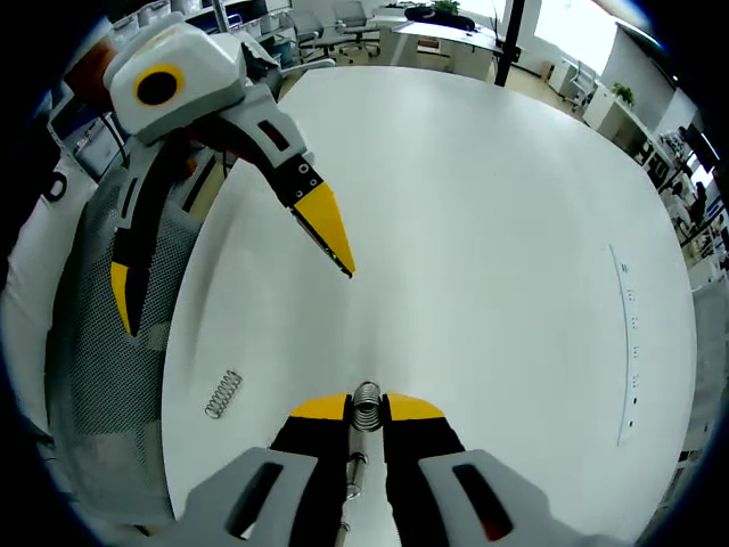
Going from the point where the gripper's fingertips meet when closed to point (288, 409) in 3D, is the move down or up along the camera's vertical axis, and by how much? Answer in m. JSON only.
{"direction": "down", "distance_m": 0.044}

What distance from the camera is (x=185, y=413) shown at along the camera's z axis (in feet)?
0.549

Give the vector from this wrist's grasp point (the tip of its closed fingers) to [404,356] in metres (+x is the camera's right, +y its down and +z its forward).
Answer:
(0.026, -0.002, 0.062)

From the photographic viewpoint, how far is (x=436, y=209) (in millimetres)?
237

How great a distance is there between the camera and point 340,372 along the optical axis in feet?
0.607

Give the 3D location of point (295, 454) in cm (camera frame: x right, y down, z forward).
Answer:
(-2.2, 5.1, 5.6)

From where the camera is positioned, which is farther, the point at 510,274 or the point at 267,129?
the point at 510,274

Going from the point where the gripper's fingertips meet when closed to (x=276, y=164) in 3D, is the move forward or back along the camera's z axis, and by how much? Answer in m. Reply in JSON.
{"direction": "back", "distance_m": 0.018}

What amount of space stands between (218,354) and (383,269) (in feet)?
0.584

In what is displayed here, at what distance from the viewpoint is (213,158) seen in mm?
1281

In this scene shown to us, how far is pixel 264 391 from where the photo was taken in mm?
179

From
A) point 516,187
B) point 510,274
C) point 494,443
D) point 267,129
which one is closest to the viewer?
point 267,129

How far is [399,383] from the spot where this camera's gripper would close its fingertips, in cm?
6.1

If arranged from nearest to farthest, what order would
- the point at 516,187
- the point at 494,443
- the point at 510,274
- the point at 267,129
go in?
1. the point at 267,129
2. the point at 494,443
3. the point at 510,274
4. the point at 516,187

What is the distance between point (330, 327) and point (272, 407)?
0.088 metres

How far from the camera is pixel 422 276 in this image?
211 mm

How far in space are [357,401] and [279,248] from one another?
171 millimetres

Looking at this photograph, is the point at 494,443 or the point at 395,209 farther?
the point at 395,209

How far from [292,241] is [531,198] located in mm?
292

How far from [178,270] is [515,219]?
40.5cm

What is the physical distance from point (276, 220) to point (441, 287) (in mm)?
181

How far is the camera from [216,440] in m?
0.160

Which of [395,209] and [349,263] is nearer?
[349,263]

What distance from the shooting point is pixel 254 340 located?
0.195 metres

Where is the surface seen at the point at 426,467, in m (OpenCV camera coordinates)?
(0.016, 0.050, 0.050)

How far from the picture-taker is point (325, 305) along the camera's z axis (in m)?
0.205

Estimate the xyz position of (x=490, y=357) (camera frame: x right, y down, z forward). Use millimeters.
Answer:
(106, 65, 183)
